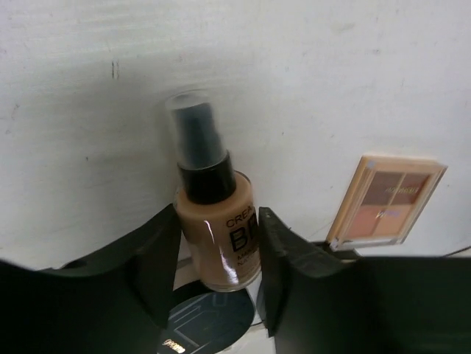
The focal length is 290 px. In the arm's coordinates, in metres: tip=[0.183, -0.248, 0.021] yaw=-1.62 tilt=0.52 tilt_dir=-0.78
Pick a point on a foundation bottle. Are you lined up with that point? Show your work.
Foundation bottle: pixel (213, 204)
Going straight down, the gripper lands at: (219, 212)
Offset right in the image ≈ -0.009 m
Offset up in the image ≈ 0.020 m
Image right, in the arm's axes = (cos(yaw), sin(yaw)) = (cos(-1.62), sin(-1.62)) = (-0.049, -0.999)
Image up, in the arm's axes = (-sin(yaw), cos(yaw)) = (0.999, -0.049)
Move = offset right * image right + offset up * image up = -0.009 * (-0.049, -0.999) + 0.020 * (0.999, -0.049) = (0.020, 0.008) m
New position = tip + move = (0.183, -0.248) + (0.020, 0.008) = (0.203, -0.240) m
Length of the move = sqrt(0.020^2 + 0.008^2) = 0.022 m
Lined up (within 0.02 m)? 0.022 >= 0.02, so no
